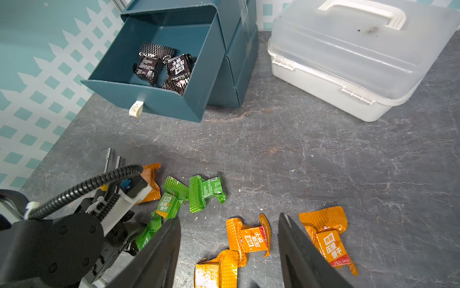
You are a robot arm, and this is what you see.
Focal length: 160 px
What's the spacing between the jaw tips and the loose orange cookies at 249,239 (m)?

About 0.211 m.

